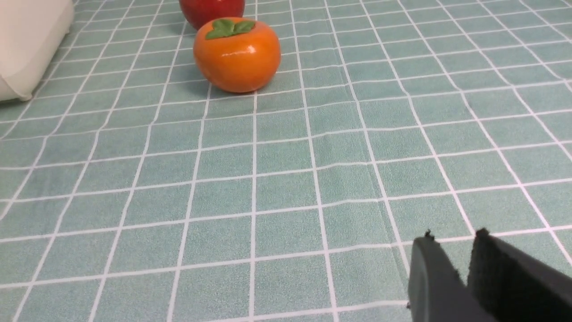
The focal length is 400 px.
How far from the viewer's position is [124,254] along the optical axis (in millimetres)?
276

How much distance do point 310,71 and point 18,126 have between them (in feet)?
0.98

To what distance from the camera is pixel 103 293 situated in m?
0.26

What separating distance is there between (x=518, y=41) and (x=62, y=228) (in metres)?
0.47

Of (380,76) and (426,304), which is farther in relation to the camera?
(380,76)

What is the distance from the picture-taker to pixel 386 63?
431mm

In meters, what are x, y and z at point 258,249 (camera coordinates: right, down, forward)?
(-0.024, 0.054, 0.269)

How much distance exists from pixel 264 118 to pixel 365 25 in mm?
215

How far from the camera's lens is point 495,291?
0.307ft

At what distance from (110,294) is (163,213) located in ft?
0.22

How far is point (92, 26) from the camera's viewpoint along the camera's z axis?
1.899ft

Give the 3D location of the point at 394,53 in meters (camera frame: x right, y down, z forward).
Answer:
(0.110, -0.126, 0.446)

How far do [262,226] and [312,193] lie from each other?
0.05m

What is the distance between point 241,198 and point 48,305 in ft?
0.46

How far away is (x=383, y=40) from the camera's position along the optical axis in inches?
18.51

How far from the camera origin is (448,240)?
26.1cm

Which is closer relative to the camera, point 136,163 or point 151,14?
point 136,163

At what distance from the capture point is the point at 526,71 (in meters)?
0.40

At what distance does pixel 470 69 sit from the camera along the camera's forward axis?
1.336 feet

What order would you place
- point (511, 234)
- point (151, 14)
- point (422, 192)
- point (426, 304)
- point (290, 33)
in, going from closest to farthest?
point (426, 304) → point (511, 234) → point (422, 192) → point (290, 33) → point (151, 14)

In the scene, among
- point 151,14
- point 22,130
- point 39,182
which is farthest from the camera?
point 151,14

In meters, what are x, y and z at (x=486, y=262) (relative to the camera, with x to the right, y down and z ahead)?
(0.046, 0.023, 0.098)

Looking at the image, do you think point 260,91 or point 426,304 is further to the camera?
point 260,91
